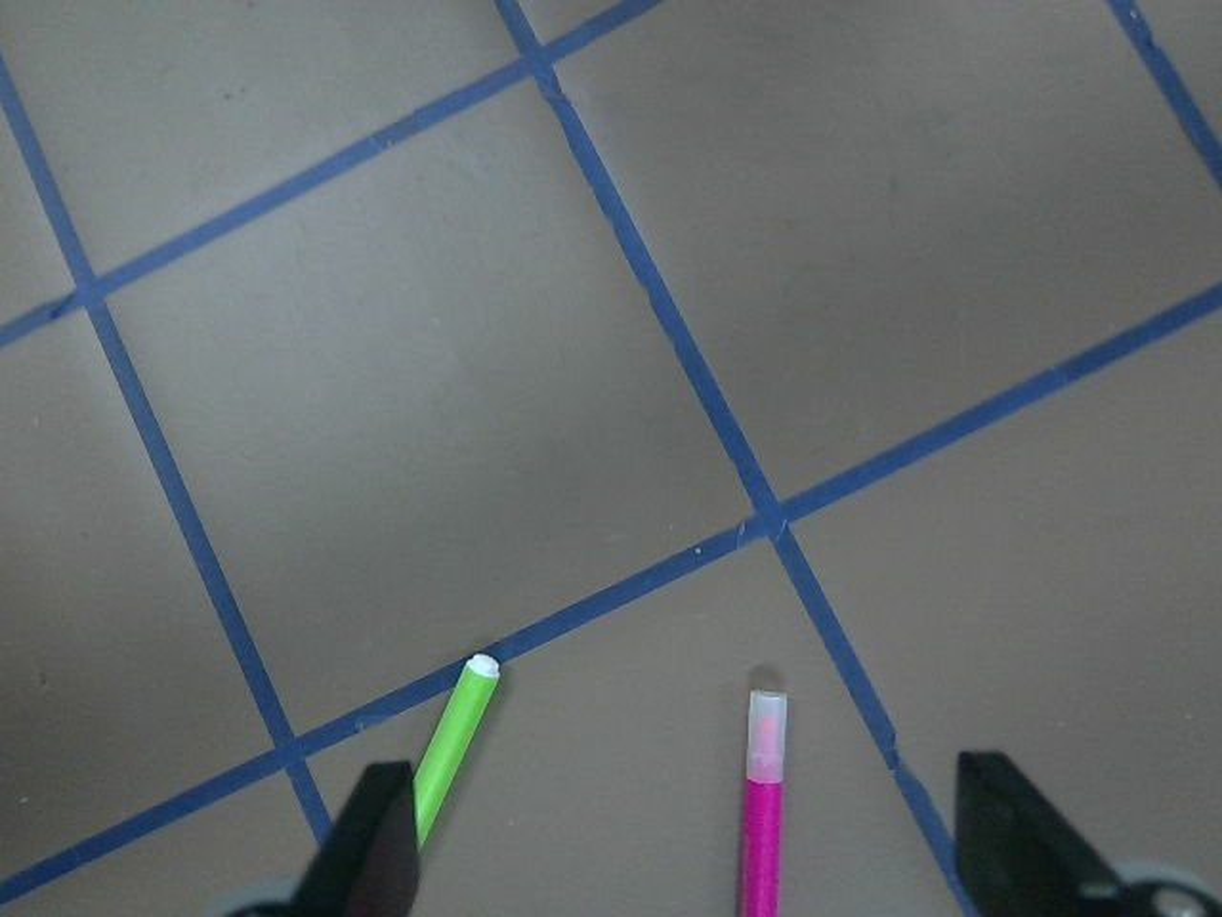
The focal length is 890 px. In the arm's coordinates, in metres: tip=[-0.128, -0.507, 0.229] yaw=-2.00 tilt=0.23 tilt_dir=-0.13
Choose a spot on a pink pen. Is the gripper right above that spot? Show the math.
Pink pen: at (766, 721)
Where the gripper would land: (683, 649)
Error right in the image ≈ 0.034 m
Error up in the image ≈ -0.028 m
Image right, in the arm's axes = (cos(yaw), sin(yaw)) = (cos(-2.00), sin(-2.00)) = (-0.416, -0.909)
Image up, in the arm's axes = (-sin(yaw), cos(yaw)) = (0.909, -0.416)
Move = error right * image right + error up * image up = 0.034 * (-0.416, -0.909) + (-0.028) * (0.909, -0.416) = (-0.040, -0.019) m
Target = tip + move = (-0.128, -0.507) + (-0.040, -0.019) = (-0.168, -0.526) m
Distance to move = sqrt((-0.040)^2 + (-0.019)^2) = 0.044 m
Lined up (within 0.02 m)? 0.044 >= 0.02, so no
